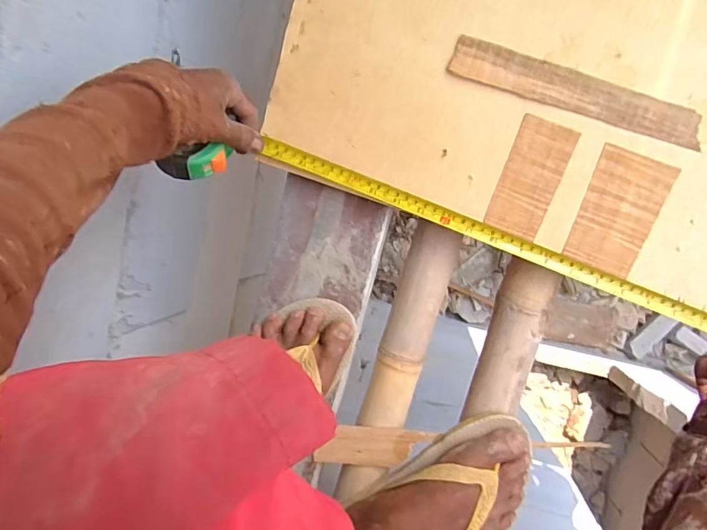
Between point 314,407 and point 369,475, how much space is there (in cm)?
45.6

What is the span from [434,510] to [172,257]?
52.3 cm

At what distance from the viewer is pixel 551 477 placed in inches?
33.55

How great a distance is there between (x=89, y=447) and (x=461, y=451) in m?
0.428

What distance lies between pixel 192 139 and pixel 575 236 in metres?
0.357

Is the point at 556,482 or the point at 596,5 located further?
the point at 556,482

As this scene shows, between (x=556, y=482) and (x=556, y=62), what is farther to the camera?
(x=556, y=482)

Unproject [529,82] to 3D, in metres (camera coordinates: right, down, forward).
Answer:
(0.158, -0.163, 0.421)

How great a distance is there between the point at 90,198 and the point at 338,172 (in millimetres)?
214

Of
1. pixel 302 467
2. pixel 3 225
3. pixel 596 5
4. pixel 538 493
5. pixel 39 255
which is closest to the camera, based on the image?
pixel 3 225

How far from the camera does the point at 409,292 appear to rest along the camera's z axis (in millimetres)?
506

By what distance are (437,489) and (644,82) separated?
41.3 centimetres

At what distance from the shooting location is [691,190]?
0.412 m

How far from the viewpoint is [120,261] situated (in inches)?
24.26

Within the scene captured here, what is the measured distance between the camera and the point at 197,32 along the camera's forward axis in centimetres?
64.9

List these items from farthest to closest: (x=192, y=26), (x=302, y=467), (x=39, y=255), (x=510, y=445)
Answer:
1. (x=192, y=26)
2. (x=302, y=467)
3. (x=510, y=445)
4. (x=39, y=255)

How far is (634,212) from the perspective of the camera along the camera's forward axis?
0.423 meters

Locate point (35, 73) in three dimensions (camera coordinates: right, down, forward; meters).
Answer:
(-0.265, -0.161, 0.424)

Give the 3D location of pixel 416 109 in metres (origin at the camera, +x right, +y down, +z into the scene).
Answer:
(0.060, -0.147, 0.453)

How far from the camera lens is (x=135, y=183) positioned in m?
0.612

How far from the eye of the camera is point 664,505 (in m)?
0.392

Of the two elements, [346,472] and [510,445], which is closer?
[510,445]

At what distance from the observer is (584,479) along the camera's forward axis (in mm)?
2315
